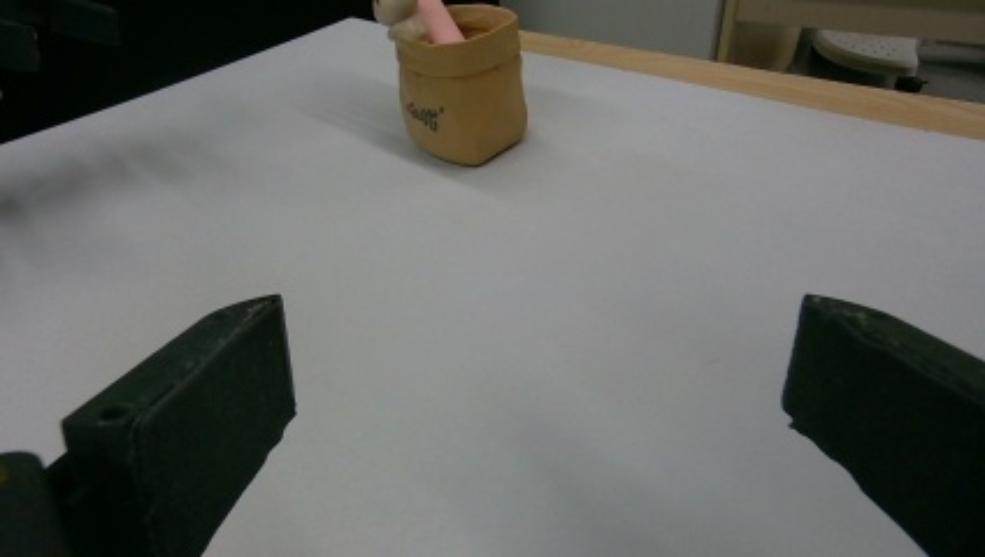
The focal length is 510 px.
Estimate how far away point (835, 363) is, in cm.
8.0
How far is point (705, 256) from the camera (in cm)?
23.4
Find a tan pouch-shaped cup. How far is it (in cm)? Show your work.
Location: (463, 100)
Edges: (399, 91), (522, 79)
Apparent size = √((522 - 399)² + (91 - 79)²) = 124 px
True size ≈ 7.6 cm
Depth = focal length · true size / apparent size = 510 · 7.6 / 124 = 31.3 cm
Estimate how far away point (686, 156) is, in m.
0.298
